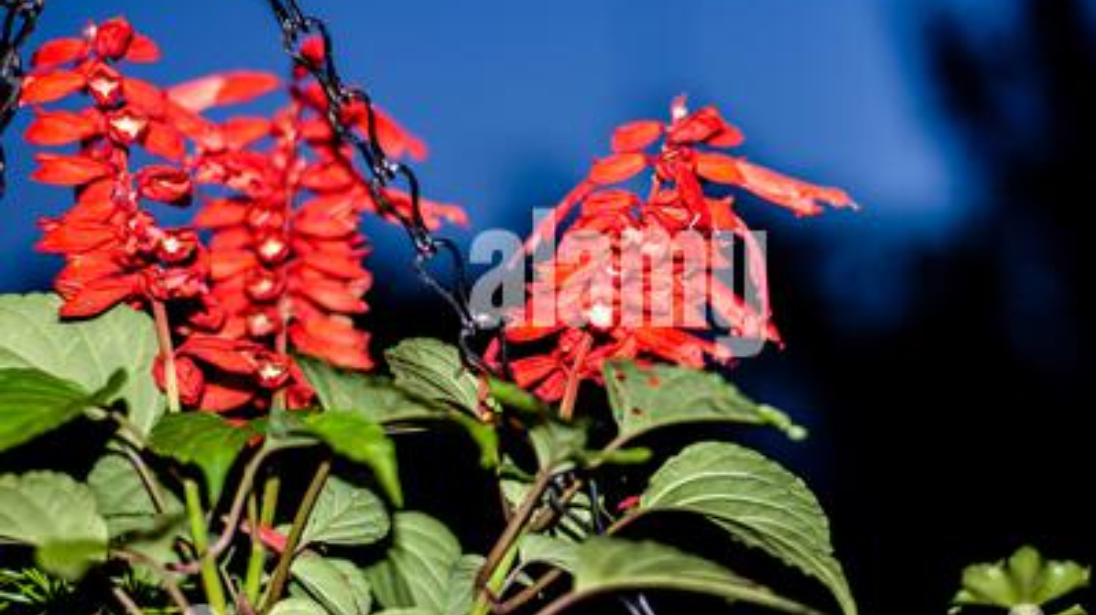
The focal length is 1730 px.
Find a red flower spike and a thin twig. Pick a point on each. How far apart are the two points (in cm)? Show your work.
Red flower spike: pixel (649, 242), depth ~ 56.5 cm
Thin twig: pixel (295, 539), depth ~ 51.5 cm
Gap in the image plane ~ 13.9 cm
Depth gap = 56.5 - 51.5 = 5.0 cm
Distance = sqrt(gap in the image plane**2 + depth gap**2) = sqrt(13.9**2 + 5.0**2) = 14.8 cm
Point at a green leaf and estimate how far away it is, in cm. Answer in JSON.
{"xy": [657, 572], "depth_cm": 45.2}
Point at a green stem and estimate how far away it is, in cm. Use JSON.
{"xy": [210, 583], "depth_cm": 49.9}
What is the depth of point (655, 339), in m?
0.579
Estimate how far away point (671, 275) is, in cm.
57.2
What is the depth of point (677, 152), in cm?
58.4
